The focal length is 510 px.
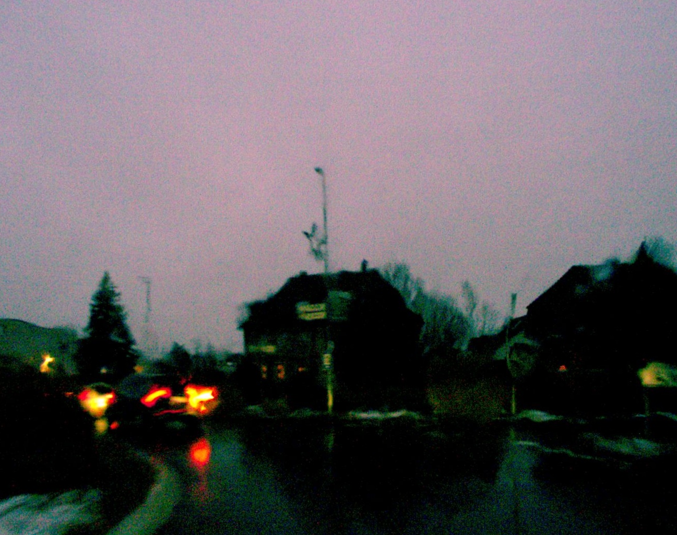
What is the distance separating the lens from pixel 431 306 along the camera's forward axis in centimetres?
2418

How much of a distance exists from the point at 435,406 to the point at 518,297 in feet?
14.2

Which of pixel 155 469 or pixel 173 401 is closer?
pixel 155 469

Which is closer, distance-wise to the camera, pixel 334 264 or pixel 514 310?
pixel 514 310

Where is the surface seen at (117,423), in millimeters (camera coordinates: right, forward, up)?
(-3229, 7158, -2226)

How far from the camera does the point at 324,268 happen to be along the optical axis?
58.7ft

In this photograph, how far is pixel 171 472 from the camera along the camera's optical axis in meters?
6.75

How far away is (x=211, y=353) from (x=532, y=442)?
87.7ft

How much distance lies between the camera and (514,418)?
47.5ft

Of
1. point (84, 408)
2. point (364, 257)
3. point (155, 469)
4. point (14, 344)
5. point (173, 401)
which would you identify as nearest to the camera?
point (84, 408)

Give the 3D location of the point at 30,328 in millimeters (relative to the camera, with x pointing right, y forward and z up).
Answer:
(-45887, 75930, -9004)

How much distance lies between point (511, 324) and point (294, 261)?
7591 millimetres

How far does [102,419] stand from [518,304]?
42.1 ft

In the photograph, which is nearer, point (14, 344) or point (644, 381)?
point (644, 381)

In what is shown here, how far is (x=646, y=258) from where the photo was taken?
20759mm

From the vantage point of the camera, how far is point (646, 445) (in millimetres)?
8756

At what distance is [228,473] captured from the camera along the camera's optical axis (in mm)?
6961

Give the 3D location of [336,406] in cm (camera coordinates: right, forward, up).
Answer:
(-7, 1999, -554)

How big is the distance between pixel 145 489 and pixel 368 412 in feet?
40.1

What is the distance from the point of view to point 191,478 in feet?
22.1

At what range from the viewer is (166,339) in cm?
3837

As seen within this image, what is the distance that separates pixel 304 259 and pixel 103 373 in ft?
128

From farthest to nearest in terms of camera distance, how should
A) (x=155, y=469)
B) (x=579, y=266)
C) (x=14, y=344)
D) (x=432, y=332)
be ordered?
(x=14, y=344), (x=579, y=266), (x=432, y=332), (x=155, y=469)
